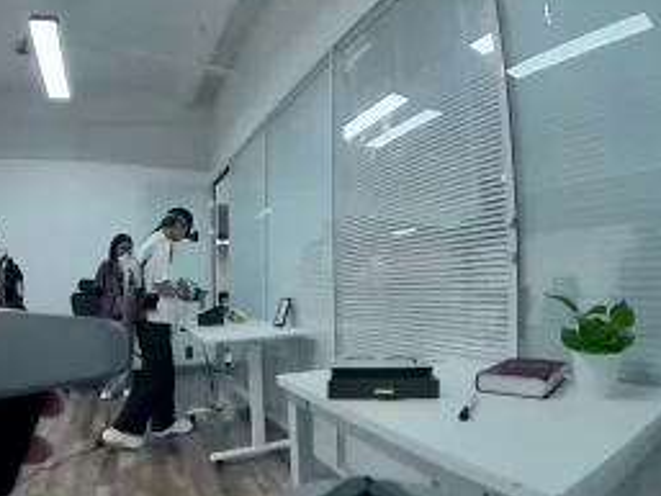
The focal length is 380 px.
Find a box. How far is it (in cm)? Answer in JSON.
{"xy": [384, 384], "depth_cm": 80.4}
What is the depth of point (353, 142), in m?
1.88
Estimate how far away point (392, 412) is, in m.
0.73
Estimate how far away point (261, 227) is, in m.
3.02
